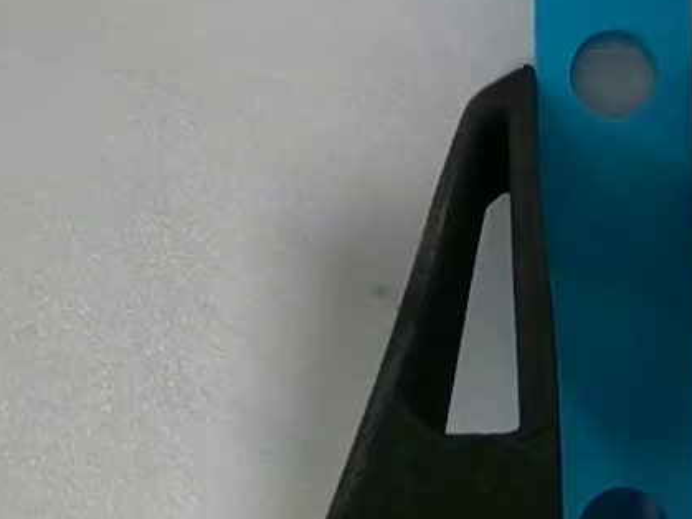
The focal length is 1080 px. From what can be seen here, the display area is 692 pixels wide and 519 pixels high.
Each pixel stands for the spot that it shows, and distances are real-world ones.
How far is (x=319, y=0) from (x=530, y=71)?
27 millimetres

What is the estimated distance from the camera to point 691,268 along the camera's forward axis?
11.5 cm

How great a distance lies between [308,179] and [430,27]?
0.02m

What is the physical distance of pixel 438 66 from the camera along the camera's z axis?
0.13 metres

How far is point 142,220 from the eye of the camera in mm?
135

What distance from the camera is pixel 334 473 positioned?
0.13m

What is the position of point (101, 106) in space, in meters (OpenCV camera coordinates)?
(-0.029, -0.019, 0.135)

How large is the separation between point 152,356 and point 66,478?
0.02 m

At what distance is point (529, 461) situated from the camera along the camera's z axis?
0.08 meters

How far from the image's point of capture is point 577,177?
0.12m

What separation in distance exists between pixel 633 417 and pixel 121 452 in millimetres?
61

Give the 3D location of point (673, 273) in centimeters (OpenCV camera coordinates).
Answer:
(3.6, 0.2, 11.5)

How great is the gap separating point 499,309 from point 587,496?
0.02m

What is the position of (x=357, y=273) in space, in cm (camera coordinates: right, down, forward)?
(0.2, 0.1, 13.0)

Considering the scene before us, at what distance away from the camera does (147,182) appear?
0.13 metres

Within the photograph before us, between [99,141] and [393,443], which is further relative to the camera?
[99,141]

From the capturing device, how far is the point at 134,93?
5.29 inches

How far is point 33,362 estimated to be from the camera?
138mm
